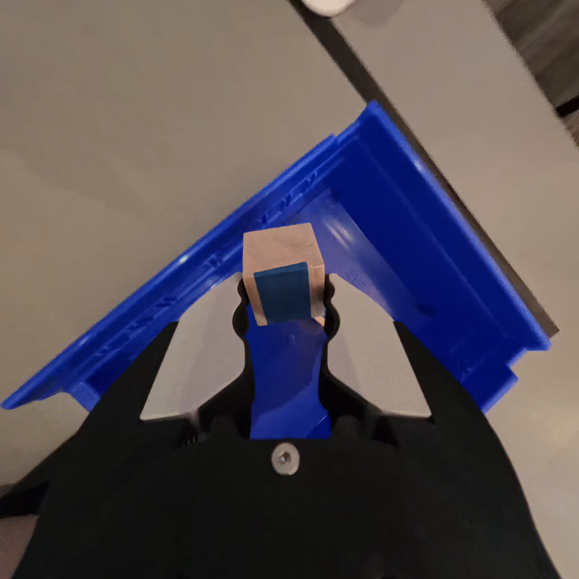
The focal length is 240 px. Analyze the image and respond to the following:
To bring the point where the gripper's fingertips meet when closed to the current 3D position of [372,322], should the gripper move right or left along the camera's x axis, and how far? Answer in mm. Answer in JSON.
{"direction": "right", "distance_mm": 33}

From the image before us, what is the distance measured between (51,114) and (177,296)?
8.29 inches

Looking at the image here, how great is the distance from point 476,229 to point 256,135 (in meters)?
0.264

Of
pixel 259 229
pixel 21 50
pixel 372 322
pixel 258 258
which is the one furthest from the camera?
pixel 21 50

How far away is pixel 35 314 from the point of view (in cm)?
22.3

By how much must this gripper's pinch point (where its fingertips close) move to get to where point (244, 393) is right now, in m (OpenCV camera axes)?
(-0.012, 0.038, -0.072)

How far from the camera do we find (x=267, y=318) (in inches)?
5.14

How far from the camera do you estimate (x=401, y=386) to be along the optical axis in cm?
6.9

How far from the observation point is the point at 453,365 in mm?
209

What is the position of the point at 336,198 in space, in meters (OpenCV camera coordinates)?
(0.048, -0.093, 0.248)

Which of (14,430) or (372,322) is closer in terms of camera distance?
(372,322)

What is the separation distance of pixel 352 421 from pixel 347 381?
12 millimetres

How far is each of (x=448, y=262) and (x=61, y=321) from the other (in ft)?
1.129

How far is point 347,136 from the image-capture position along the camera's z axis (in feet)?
0.535

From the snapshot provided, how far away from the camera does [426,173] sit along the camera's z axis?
0.158 m

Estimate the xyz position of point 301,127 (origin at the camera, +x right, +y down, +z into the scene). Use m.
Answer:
(0.012, -0.165, 0.248)

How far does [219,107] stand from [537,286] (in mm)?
408

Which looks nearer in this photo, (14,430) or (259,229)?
(259,229)

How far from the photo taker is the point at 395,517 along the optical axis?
43 mm

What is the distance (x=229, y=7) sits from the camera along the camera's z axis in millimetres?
234

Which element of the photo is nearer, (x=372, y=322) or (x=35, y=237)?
(x=372, y=322)

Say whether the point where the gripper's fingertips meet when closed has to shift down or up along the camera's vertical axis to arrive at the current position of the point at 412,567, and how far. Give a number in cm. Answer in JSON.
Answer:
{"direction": "down", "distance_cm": 4.9}

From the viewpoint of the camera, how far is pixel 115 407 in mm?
64

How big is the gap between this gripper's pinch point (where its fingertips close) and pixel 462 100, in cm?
30.5

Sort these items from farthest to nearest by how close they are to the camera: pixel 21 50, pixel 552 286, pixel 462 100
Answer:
pixel 552 286 > pixel 462 100 > pixel 21 50

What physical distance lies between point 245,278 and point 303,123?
216 mm

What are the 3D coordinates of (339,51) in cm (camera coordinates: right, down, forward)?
(5.1, -24.4, 24.9)
